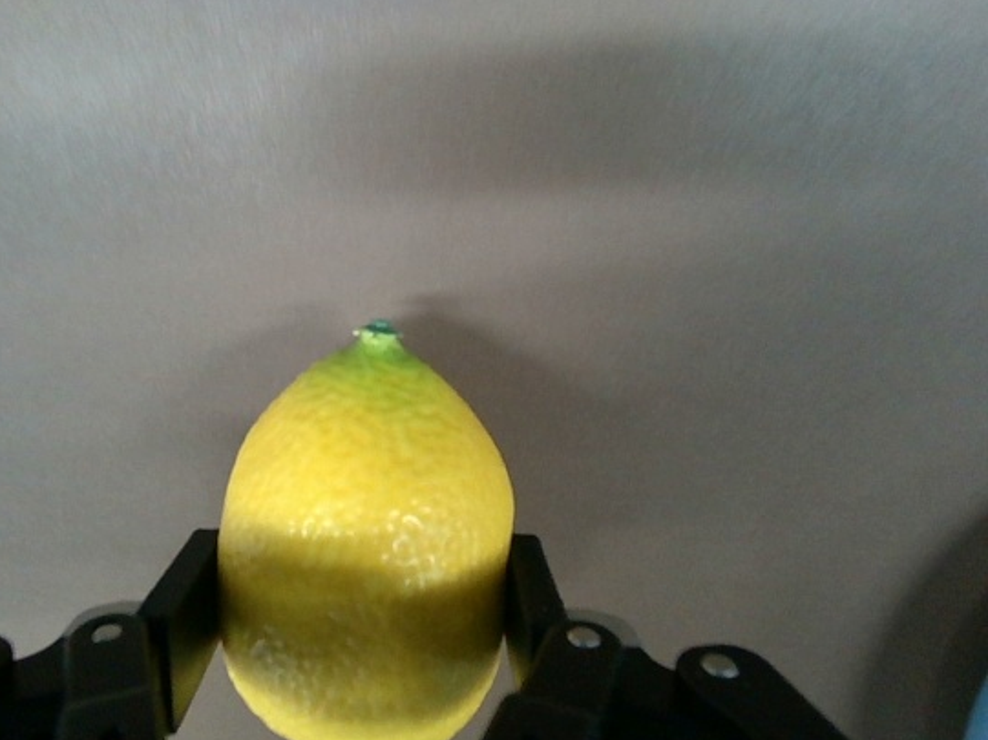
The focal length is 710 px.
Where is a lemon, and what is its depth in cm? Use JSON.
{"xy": [369, 512], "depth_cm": 12.6}
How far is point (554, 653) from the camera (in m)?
0.110
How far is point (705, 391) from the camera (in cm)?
18.5
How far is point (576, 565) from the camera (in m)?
0.202
